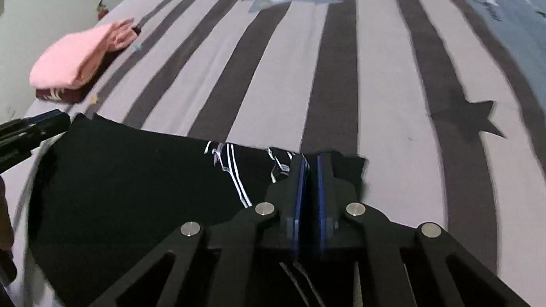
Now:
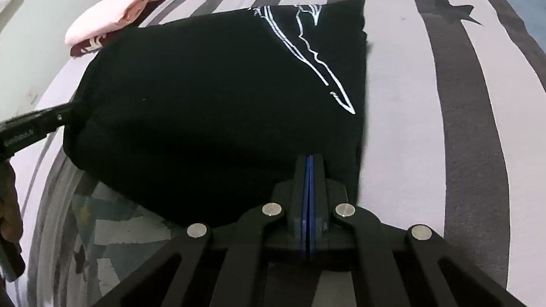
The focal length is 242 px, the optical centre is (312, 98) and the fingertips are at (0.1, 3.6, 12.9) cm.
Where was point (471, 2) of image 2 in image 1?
[491, 95]
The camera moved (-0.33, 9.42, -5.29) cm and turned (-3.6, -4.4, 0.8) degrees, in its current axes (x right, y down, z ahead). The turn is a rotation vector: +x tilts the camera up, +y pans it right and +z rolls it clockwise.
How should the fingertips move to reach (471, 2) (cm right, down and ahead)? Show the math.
In image 1: (491, 95)
Lens distortion: too large to triangulate
Depth ≈ 22.2 cm
Right of the camera ≈ 18.6 cm
Down from the camera ≈ -11.1 cm
From the fingertips = (right, down, depth) - fingertips = (18.6, -11.1, 22.2) - (0.1, 3.6, 12.9) = (18.5, -14.7, 9.3) cm
Between the fingers? no
